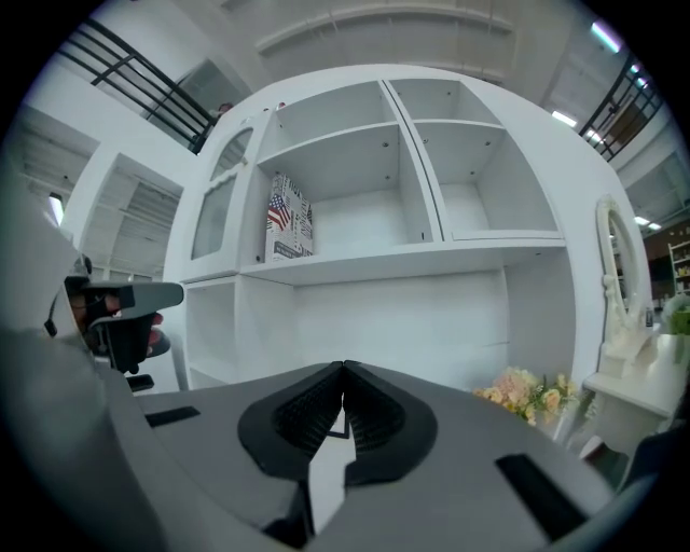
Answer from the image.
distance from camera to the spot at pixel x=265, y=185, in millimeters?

409

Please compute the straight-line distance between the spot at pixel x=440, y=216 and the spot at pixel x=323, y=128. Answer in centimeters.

64

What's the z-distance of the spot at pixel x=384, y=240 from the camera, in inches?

20

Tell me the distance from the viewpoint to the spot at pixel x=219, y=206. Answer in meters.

0.37

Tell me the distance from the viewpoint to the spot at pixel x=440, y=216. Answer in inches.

9

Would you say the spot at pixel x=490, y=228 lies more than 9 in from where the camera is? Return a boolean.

True

